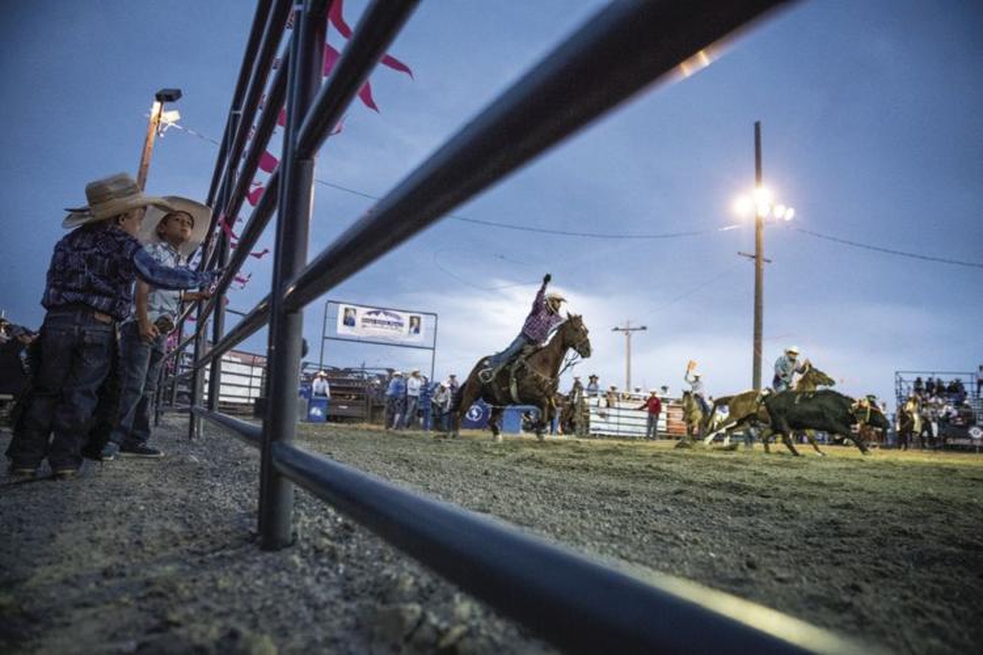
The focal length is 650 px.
Of the surface at column 93, row 296 and the surface at column 703, row 11, the more distant from the viewpoint is the surface at column 93, row 296.
The picture puts the boy in cowboy hat @ column 88, row 317 at a depth of 2.28 m.
The surface at column 105, row 385 appears at a camera distance of 2.39 m.
The estimated depth of the straw cowboy hat @ column 110, row 201 from the camera is 2.32 m.
The distance separating the boy in cowboy hat @ column 88, row 317 and the straw cowboy hat @ column 110, row 201 is roughly 0.42 m.
